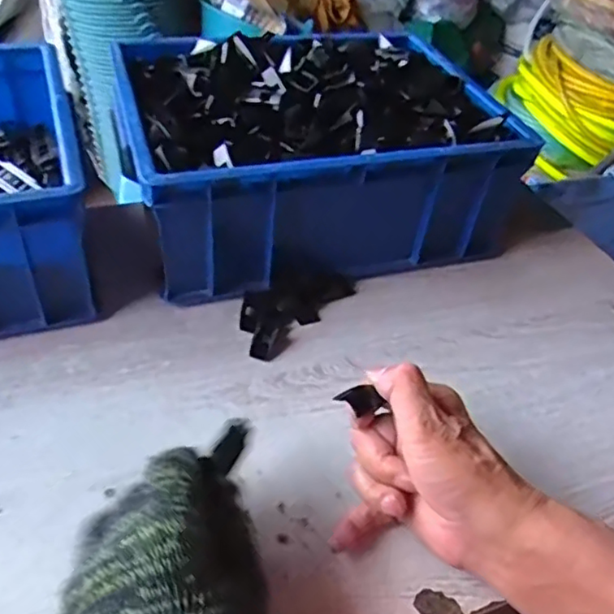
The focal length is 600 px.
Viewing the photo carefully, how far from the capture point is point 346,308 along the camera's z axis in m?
0.524

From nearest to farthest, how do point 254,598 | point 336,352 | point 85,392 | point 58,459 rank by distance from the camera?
point 254,598 → point 58,459 → point 85,392 → point 336,352

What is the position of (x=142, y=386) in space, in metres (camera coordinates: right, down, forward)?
(-0.122, 0.059, 0.444)

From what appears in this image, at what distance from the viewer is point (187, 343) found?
47.4 centimetres

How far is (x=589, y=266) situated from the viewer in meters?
0.596

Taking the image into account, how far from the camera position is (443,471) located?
0.315 m

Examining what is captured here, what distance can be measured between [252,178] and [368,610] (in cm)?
29.5

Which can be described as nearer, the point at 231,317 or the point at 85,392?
the point at 85,392

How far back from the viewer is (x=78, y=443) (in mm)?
403

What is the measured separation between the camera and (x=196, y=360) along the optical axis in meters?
0.463

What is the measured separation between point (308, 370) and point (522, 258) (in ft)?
0.868

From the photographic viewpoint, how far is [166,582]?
0.864ft

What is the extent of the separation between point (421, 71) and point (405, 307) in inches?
9.42

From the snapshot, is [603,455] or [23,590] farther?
[603,455]

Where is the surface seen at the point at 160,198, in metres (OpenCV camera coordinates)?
(-0.104, -0.077, 0.427)

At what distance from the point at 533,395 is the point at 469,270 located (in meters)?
0.152

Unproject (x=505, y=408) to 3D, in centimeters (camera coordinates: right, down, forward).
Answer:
(15.2, 7.8, 45.8)

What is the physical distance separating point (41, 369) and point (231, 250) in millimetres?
175

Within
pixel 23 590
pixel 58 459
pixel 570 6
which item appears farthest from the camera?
pixel 570 6

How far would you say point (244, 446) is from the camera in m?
0.358

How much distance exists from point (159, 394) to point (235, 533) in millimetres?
159

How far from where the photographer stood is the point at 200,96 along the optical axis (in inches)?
21.25

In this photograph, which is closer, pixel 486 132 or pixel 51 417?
pixel 51 417
